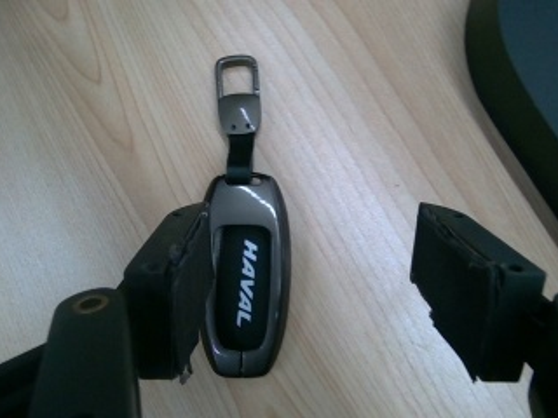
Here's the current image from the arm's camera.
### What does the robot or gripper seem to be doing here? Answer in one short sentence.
It seems to be reaching down with open jaws to pick something up from a wooden surface.

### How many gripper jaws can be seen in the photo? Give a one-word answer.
Two

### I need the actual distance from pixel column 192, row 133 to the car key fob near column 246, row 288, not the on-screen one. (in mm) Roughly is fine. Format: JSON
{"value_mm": 81}

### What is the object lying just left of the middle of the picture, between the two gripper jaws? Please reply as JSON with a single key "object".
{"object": "car key fob"}

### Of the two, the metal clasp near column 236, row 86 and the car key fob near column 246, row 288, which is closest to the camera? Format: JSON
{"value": "car key fob"}

